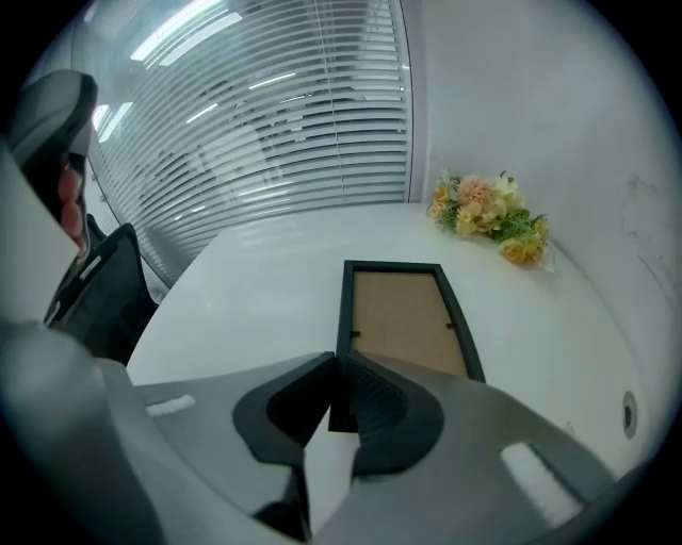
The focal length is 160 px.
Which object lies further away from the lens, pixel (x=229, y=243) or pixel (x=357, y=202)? Pixel (x=357, y=202).
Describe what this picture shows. A gripper with black fingertips reaches toward a black frame with a brown panel lying on a white table, with a bunch of flowers near the wall and window blinds behind.
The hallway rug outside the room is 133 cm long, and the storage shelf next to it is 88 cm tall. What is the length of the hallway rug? The hallway rug is 133 cm long.
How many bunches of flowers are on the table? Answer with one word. One
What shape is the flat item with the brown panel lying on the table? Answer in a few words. Rectangular
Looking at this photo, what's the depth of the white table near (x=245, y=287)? 209 mm.
